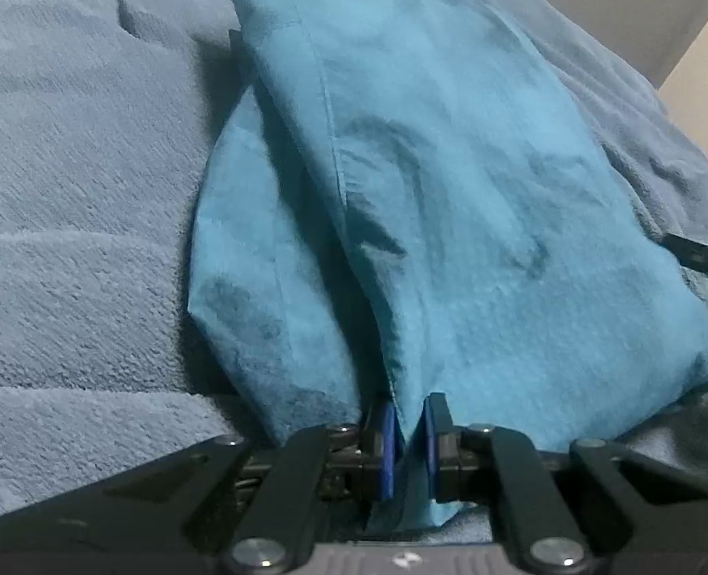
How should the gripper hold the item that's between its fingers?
Pinch it firmly by a fold.
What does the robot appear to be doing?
It seems to be grasping a piece of fabric, perhaps to lift or fold it.
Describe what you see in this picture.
A black two-fingered gripper is at a crumpled teal cloth lying on a soft, blue-grey fabric surface.
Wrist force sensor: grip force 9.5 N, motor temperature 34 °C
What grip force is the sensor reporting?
The reported grip force is 9.5 N.
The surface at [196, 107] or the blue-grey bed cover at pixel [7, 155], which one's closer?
blue-grey bed cover at pixel [7, 155]
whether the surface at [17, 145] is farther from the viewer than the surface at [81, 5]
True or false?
False.
